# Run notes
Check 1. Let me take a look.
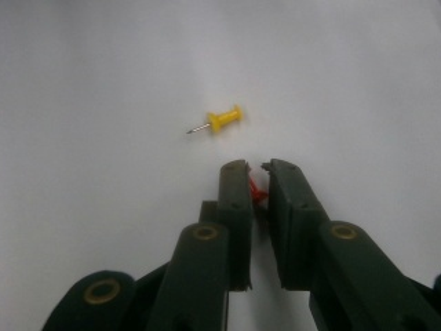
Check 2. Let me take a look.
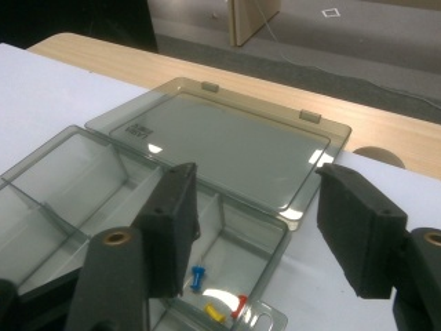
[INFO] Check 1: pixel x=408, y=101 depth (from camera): 120 mm
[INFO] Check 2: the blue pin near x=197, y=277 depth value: 190 mm
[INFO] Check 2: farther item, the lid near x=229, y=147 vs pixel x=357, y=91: pixel x=357, y=91
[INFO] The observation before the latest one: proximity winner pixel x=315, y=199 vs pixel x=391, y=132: pixel x=315, y=199
